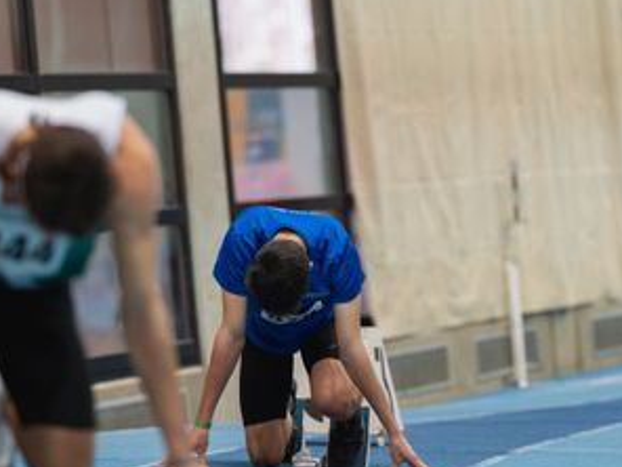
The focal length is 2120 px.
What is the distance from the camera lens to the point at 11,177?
4236 mm

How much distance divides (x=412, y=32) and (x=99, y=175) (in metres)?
10.5

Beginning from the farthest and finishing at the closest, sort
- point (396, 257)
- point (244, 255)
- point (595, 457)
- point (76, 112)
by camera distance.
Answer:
point (396, 257)
point (595, 457)
point (244, 255)
point (76, 112)

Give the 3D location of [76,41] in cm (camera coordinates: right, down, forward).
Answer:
(-134, -110, 1211)

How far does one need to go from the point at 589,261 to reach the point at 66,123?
12.3 metres

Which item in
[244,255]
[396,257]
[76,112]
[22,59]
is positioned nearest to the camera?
[76,112]

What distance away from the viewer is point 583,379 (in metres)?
15.6

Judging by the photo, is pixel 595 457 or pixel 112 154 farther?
pixel 595 457

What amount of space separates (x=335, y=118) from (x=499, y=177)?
1766 mm

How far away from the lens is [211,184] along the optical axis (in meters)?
12.9

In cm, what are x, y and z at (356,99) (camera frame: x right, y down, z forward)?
(30, -87, 1388)

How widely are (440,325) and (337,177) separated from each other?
135 centimetres

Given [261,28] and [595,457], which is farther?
[261,28]

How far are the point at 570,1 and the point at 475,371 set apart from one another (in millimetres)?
3095

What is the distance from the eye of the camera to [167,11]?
12638mm

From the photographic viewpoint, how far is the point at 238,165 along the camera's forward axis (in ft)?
43.7

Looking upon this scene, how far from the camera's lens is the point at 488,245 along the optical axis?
15.1 m

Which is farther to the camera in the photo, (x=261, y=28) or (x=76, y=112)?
(x=261, y=28)

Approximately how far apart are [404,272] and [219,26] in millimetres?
2256

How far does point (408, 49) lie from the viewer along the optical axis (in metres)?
14.3

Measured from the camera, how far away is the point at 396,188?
14.2 meters

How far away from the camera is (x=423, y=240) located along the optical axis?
14.4m

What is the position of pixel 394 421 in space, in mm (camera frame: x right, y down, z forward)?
(308, 697, 7865)
